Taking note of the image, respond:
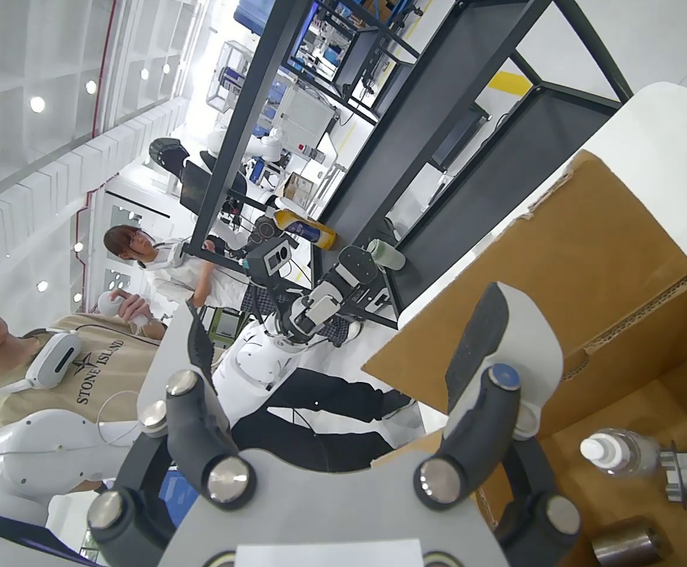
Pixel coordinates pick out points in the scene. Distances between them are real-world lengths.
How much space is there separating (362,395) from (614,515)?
3.236ft

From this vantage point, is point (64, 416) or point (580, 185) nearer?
point (580, 185)

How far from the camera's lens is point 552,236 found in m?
0.164

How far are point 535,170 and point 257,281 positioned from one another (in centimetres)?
76.1

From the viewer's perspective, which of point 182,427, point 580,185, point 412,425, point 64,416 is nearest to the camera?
point 182,427

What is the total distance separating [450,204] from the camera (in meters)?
0.965

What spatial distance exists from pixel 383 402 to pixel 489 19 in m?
1.288

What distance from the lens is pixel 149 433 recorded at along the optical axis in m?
0.075

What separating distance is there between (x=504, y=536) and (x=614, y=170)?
0.512m

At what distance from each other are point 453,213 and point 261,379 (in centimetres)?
78.2

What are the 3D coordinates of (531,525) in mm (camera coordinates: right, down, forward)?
(44, 57, 64)

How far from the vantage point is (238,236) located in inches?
68.40

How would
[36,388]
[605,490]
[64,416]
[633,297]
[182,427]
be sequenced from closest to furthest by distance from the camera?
[182,427], [633,297], [605,490], [64,416], [36,388]

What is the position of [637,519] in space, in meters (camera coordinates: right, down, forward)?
(0.271, 0.218, 0.232)

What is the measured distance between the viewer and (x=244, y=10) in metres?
2.838

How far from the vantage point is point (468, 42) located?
0.544m

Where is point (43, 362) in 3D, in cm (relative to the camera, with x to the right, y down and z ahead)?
(-78.2, 20.9, 71.6)

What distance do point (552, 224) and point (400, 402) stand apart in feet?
3.917

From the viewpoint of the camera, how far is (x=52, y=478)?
336mm

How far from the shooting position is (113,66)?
142.97 inches

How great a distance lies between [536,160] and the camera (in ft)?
2.373

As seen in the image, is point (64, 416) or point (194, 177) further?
point (194, 177)

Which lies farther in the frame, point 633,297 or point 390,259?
point 390,259
